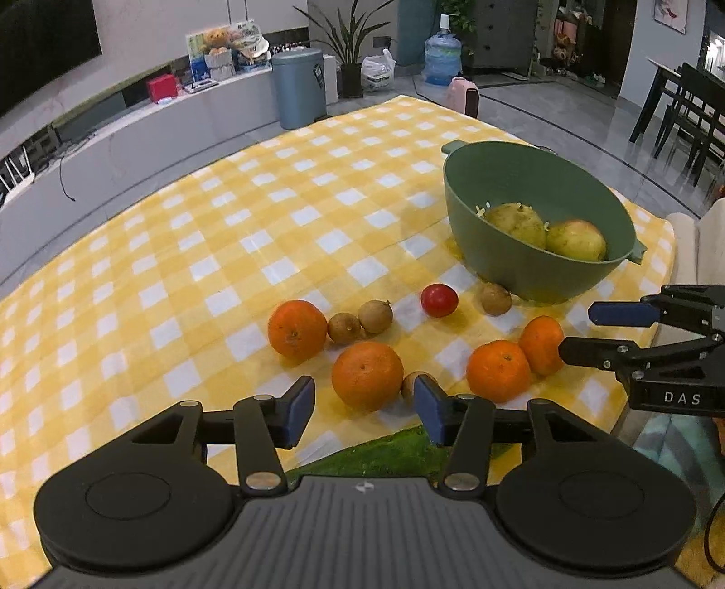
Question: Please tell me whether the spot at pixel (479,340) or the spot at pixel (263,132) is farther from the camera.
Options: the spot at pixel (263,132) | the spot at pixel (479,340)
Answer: the spot at pixel (263,132)

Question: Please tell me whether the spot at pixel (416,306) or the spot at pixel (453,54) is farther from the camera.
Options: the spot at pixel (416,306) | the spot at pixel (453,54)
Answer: the spot at pixel (453,54)

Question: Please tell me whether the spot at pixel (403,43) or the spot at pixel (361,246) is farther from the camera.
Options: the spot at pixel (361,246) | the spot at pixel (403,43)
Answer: the spot at pixel (403,43)

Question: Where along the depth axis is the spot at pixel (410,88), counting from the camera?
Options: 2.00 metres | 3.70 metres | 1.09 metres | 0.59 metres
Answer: 2.00 metres

